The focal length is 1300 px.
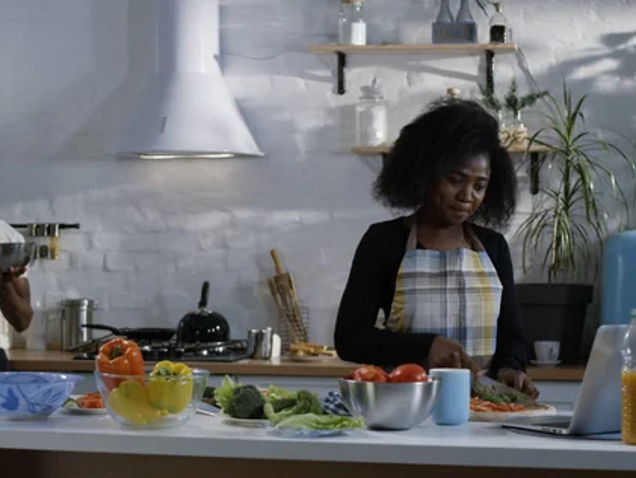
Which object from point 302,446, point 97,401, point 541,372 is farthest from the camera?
point 541,372

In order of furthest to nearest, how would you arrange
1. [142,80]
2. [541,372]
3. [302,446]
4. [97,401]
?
1. [142,80]
2. [541,372]
3. [97,401]
4. [302,446]

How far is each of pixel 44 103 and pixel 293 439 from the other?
3469 mm

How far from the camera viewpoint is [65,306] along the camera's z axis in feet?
17.6

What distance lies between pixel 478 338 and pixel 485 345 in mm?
29

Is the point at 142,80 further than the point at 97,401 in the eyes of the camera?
Yes

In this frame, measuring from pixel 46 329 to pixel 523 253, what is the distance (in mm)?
2019

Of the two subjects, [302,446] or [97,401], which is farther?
[97,401]

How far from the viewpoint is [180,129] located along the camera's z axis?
16.7ft

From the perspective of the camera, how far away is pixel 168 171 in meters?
5.50

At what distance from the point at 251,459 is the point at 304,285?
2.72 m

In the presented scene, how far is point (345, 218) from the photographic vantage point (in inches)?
211

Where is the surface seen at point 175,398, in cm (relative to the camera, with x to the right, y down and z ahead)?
(-29, 32, 259)

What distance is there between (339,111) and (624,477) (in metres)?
3.11

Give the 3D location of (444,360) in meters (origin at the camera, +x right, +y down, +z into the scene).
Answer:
(0.31, 0.29, 3.14)

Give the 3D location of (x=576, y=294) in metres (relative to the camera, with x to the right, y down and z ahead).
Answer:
(0.97, 0.21, 4.90)

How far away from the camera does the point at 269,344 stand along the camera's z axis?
16.3ft

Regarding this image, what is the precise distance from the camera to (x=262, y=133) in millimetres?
5417

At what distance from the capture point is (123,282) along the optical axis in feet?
18.1

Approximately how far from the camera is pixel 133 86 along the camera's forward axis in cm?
551

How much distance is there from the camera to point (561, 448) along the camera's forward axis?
93.4 inches

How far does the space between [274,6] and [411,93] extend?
27.3 inches
